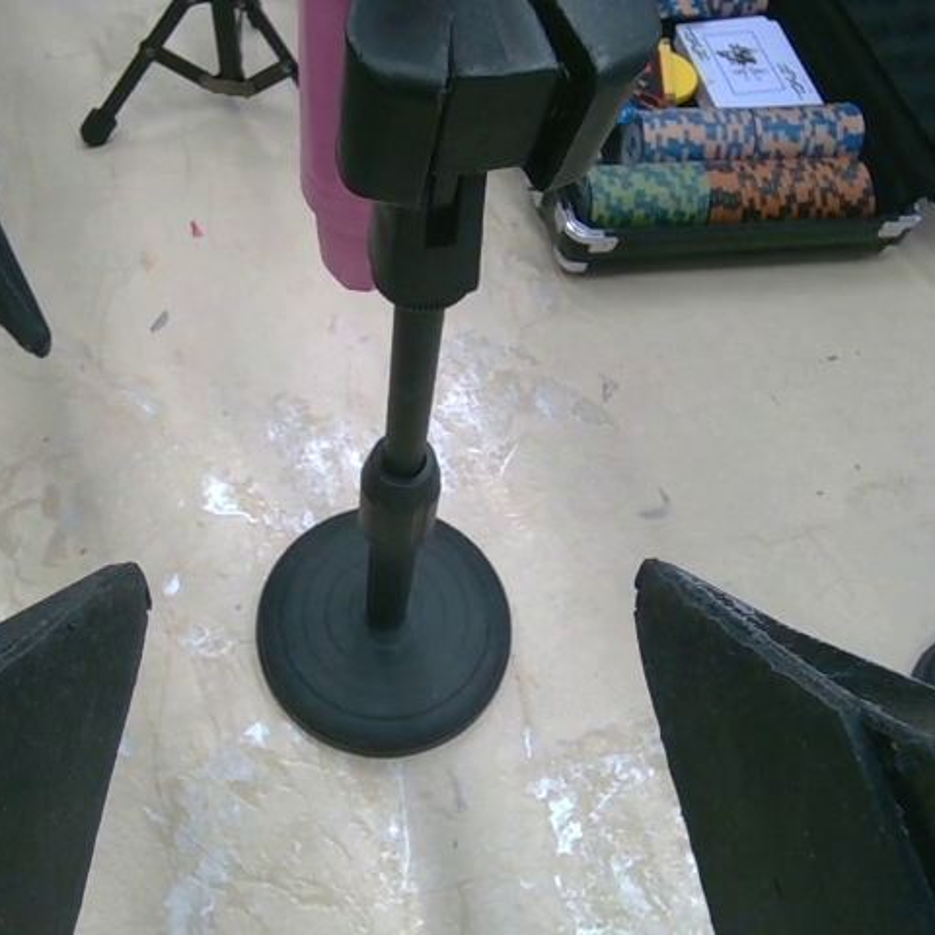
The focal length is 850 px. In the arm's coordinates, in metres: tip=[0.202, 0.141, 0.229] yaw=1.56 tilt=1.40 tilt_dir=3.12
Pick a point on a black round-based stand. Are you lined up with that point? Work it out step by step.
Black round-based stand: pixel (382, 690)
Where the gripper would land if lowered vertically: (361, 852)
Offset right in the image ≈ 0.007 m
Offset up in the image ≈ 0.058 m
Image right, in the arm's axes = (cos(yaw), sin(yaw)) = (cos(1.56), sin(1.56)) = (0.011, 1.000)
Image up, in the arm's axes = (-sin(yaw), cos(yaw)) = (-1.000, 0.011)
Move = offset right × image right + offset up × image up = 0.007 × (0.011, 1.000) + 0.058 × (-1.000, 0.011) = (-0.058, 0.008) m
Goal = tip + move = (0.202, 0.141) + (-0.058, 0.008) = (0.144, 0.149) m
Length of the move = √((-0.058)² + 0.008²) = 0.059 m
Lined up (within 0.02 m)? 0.059 ≥ 0.02, so no
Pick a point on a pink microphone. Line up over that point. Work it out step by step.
Pink microphone: pixel (330, 213)
Where the gripper would land if lowered vertically: (361, 852)
Offset right in the image ≈ -0.014 m
Offset up in the image ≈ 0.111 m
Image right, in the arm's axes = (cos(yaw), sin(yaw)) = (cos(1.56), sin(1.56)) = (0.011, 1.000)
Image up, in the arm's axes = (-sin(yaw), cos(yaw)) = (-1.000, 0.011)
Move = offset right × image right + offset up × image up = -0.014 × (0.011, 1.000) + 0.111 × (-1.000, 0.011) = (-0.111, -0.013) m
Goal = tip + move = (0.202, 0.141) + (-0.111, -0.013) = (0.091, 0.128) m
Length of the move = √((-0.111)² + (-0.013)²) = 0.112 m
Lined up to begin with (within 0.02 m)? 0.112 ≥ 0.02, so no
